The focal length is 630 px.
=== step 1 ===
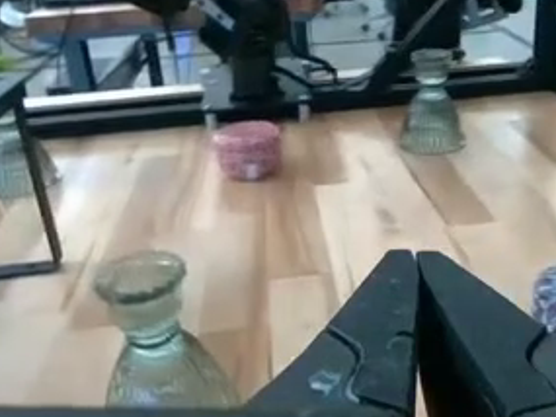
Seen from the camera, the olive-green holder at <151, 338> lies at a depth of 29 cm.
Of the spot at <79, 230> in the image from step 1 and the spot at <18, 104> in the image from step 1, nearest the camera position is the spot at <18, 104> in the image from step 1.
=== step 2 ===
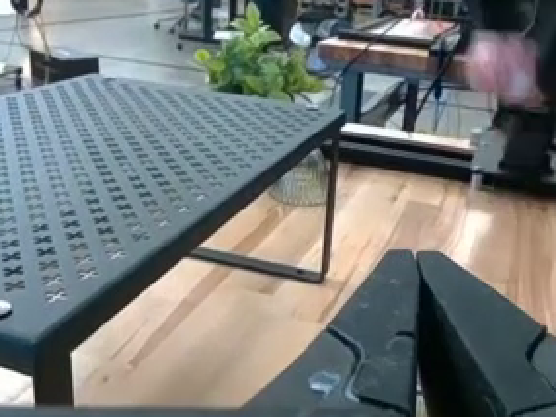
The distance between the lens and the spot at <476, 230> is 61 cm.
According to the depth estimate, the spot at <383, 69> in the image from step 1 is 74 cm from the camera.
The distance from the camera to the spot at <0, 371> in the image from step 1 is 39 cm.
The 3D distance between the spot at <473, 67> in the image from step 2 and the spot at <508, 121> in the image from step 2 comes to 28 cm.
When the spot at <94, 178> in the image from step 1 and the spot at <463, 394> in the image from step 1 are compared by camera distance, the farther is the spot at <94, 178> in the image from step 1.
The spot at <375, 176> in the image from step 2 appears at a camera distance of 75 cm.
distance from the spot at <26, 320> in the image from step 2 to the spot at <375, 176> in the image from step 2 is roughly 59 cm
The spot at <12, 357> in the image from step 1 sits 40 cm from the camera.
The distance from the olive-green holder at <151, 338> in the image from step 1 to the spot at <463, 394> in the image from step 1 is 23 cm.
